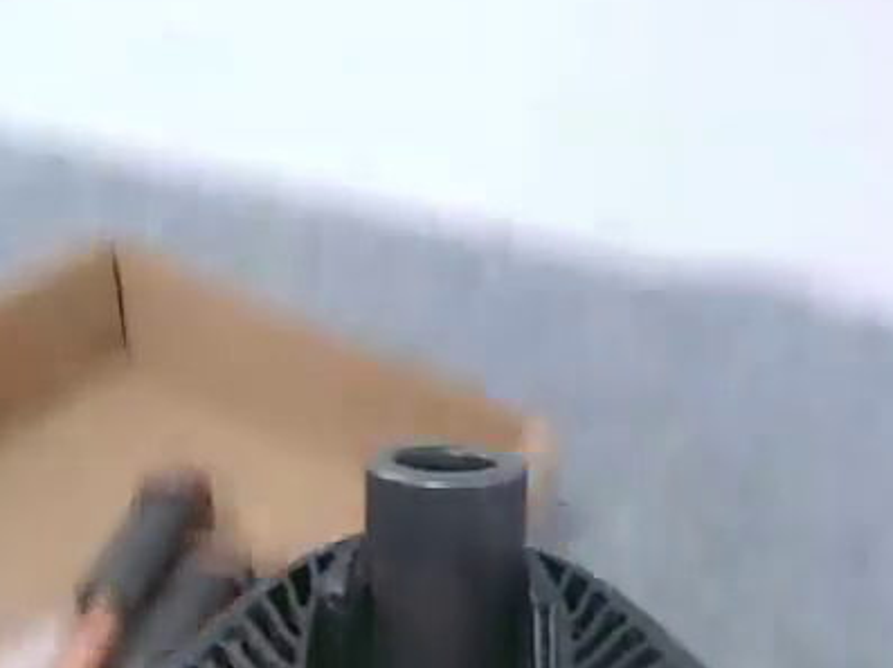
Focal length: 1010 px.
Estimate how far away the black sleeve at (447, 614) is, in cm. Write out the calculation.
True size ≈ 1.9 cm
Edges: (372, 614), (529, 614)
Apparent size = 529 − 372 = 157 px
Depth = focal length × true size ÷ apparent size = 1010 × 1.9 ÷ 157 = 12.2 cm
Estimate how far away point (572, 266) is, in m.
0.439
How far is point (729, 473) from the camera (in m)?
0.337
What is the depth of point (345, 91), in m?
0.452
